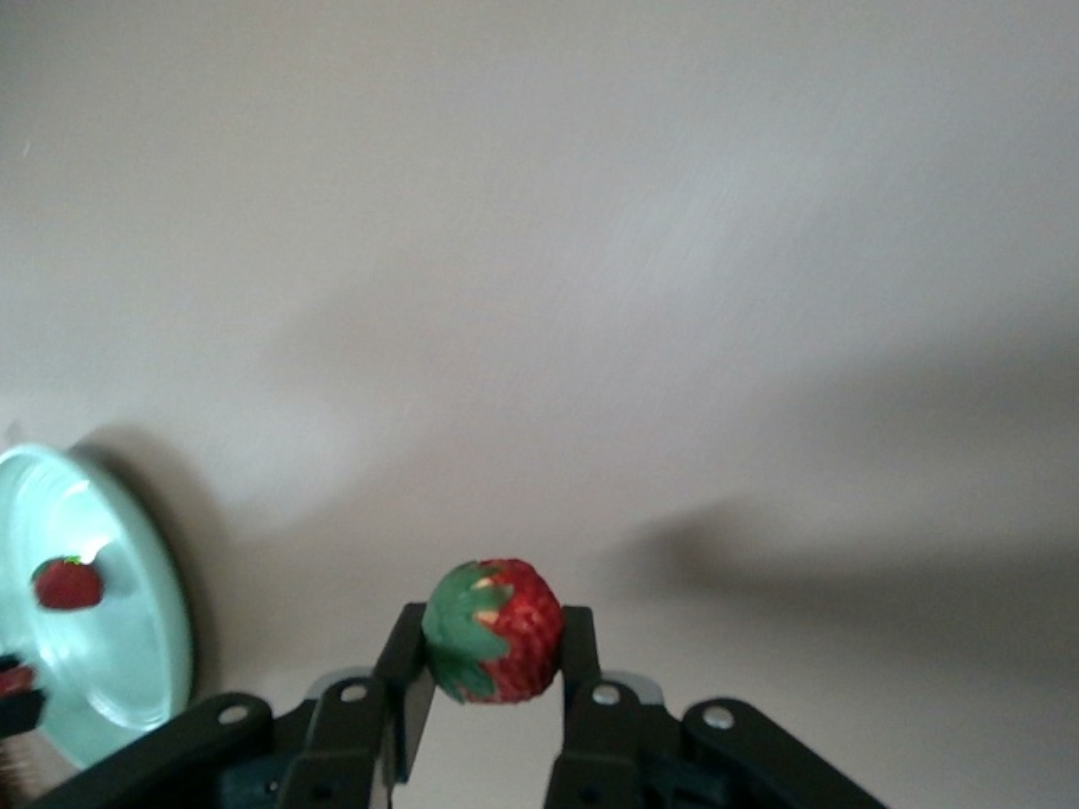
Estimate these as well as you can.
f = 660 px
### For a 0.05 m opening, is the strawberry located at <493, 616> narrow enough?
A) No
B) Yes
B

